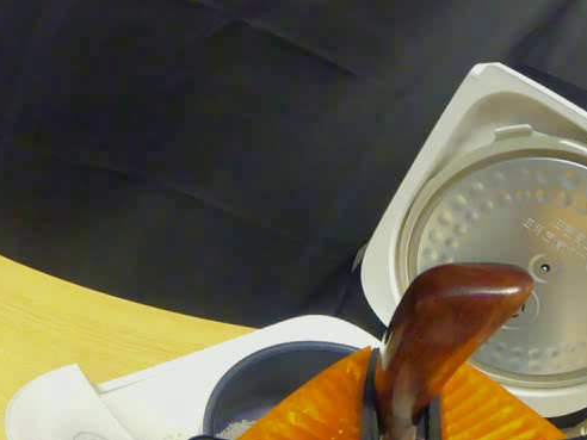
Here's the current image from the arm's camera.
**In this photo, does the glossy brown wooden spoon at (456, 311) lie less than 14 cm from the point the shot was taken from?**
yes

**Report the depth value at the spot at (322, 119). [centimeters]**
66.2 cm

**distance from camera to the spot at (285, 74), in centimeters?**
60.1 cm

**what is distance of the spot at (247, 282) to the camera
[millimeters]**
974 mm

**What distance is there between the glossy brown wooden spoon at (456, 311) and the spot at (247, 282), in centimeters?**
92.8 cm

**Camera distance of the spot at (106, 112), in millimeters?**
597 mm

